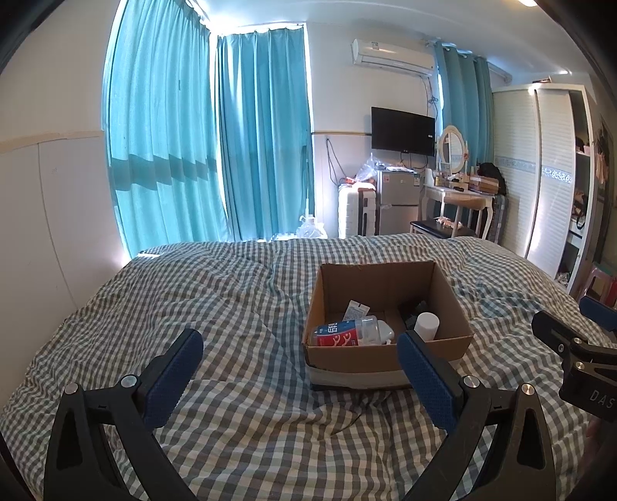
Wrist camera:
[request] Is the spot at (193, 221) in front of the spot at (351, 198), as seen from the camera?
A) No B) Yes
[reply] B
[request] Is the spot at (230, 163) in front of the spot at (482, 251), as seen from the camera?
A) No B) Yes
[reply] A
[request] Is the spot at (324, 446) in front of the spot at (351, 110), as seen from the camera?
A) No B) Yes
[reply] B
